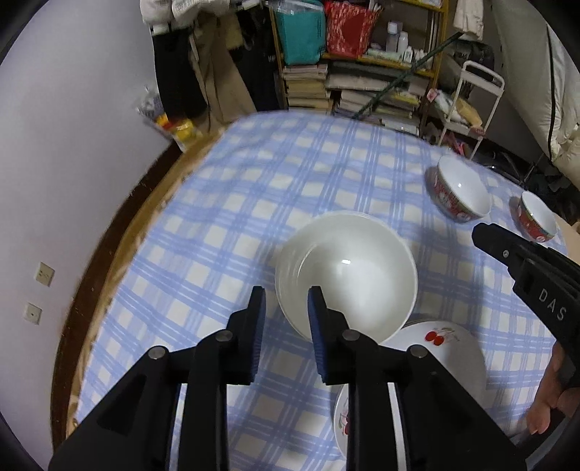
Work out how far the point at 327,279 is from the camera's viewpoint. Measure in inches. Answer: 9.6 inches
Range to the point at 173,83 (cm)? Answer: 66.8 centimetres
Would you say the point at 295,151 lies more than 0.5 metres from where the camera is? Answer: no
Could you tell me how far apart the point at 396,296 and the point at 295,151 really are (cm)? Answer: 28.4 centimetres
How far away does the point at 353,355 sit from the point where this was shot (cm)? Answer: 6.7 centimetres
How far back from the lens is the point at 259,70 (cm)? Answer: 83.4 centimetres
